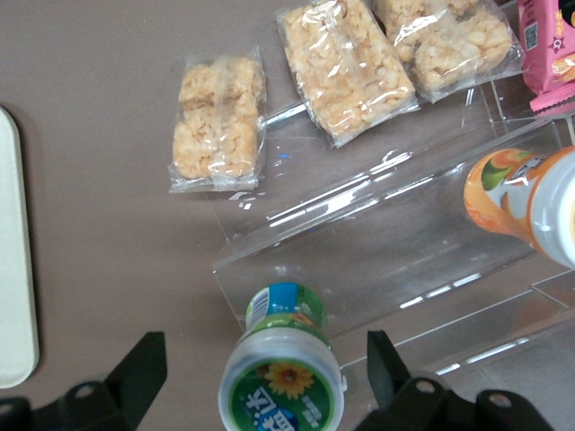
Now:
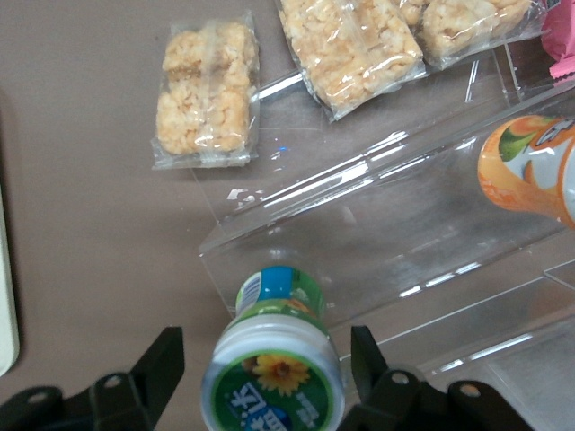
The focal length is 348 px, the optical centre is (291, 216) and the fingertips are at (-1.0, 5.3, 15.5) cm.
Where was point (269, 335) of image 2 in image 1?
[278, 346]
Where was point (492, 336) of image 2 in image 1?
[486, 344]
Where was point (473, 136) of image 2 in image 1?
[462, 163]
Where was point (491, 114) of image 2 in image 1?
[478, 144]
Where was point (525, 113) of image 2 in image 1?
[507, 145]
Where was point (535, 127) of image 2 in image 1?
[511, 161]
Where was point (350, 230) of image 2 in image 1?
[350, 248]
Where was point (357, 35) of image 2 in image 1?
[355, 71]
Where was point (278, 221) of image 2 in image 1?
[284, 241]
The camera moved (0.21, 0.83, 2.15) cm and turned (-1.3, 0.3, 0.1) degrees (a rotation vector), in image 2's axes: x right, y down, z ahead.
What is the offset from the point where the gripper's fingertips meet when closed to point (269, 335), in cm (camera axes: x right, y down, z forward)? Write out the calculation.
In image 1: (278, 346)
Lens distortion: small
Without the rotation = (278, 346) rotated by (1.3, -0.3, -0.1) degrees = (277, 337)
Shift in x = 277 - 269 = 8 px, too small to triangulate
Estimated depth ~ 12.5 cm
Right of the camera = (x - centre x) * depth / focal length = (269 - 291) * 12.5 / 348 = -0.8 cm
Down from the camera = (y - centre y) * depth / focal length = (335 - 216) * 12.5 / 348 = 4.3 cm
Offset = (right, down, depth) - fingertips = (-0.8, 4.3, 12.5) - (-1.0, 5.3, 15.5) = (0.2, -1.0, -3.0) cm
Between the fingers? maybe
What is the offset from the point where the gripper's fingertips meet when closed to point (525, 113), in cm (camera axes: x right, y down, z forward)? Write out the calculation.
In image 1: (507, 145)
Lens distortion: small
Without the rotation = (507, 145) rotated by (1.3, -0.3, -0.1) degrees = (505, 137)
Shift in y = 137 - 113 = 24 px
Pixels from centre = 137 - 216 = -79 px
Depth = (focal length * move down - pixels from centre * move ahead) / shift = (348 * 0.83 - (-79) * 2.15) / 24 = (288.84 - (-169.85)) / 24 = 458.69 / 24 = 19.1 cm
Right of the camera ~ 13.0 cm
Down from the camera ~ -5.7 cm
Offset = (right, down, depth) - fingertips = (13.0, -5.7, 19.1) - (-1.0, 5.3, 15.5) = (14.0, -11.0, 3.6) cm
Between the fingers? no
